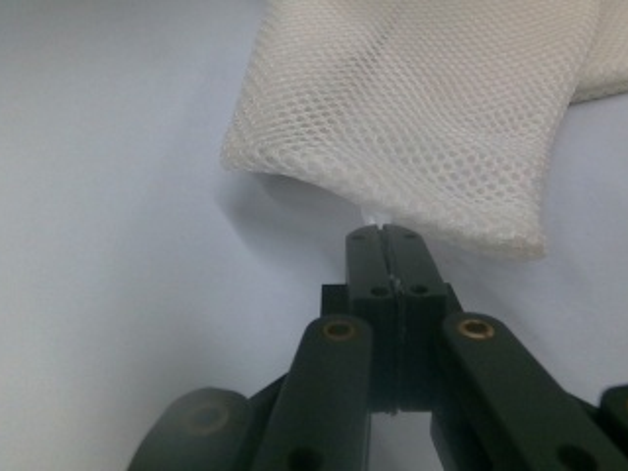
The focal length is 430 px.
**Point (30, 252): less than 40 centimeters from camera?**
Yes.

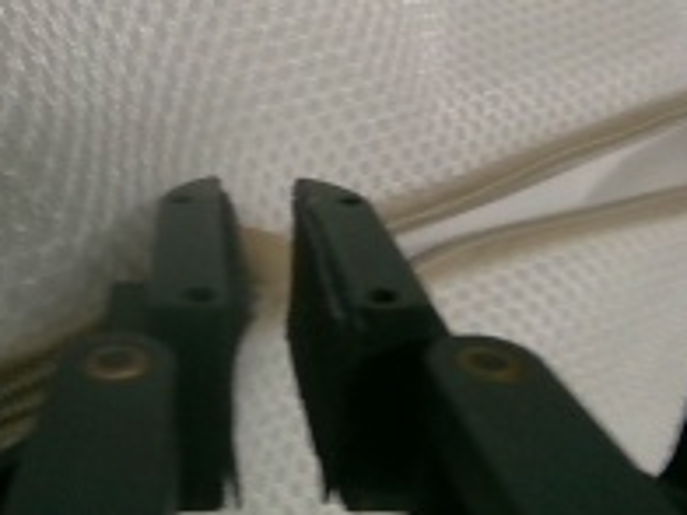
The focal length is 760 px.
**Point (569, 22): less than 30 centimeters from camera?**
Yes.

